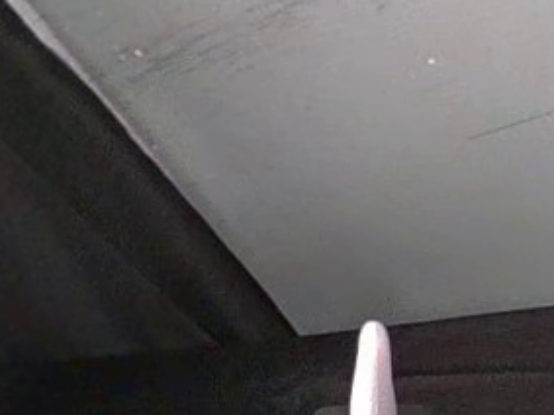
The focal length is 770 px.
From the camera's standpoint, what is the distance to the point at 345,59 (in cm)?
74.7

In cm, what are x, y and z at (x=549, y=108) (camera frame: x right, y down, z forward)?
(24.7, -9.0, 68.2)

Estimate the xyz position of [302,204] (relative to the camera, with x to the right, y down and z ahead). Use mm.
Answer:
(31, -5, 920)

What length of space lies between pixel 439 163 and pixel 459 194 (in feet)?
0.142

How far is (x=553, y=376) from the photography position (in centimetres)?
38.3

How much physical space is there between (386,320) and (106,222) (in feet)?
1.225

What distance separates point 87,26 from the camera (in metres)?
0.882

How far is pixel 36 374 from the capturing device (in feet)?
2.638

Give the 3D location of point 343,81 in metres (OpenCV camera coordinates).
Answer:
(0.068, -0.128, 0.767)

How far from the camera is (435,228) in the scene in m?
0.848

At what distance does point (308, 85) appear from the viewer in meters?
0.791

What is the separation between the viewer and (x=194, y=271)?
998 millimetres

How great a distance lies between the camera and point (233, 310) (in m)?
1.034

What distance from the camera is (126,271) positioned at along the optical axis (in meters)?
0.999

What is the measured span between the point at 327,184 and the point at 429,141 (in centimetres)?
15.0

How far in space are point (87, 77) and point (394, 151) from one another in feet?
1.273

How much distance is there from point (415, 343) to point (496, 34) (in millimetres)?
320

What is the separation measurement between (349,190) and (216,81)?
19.2 centimetres
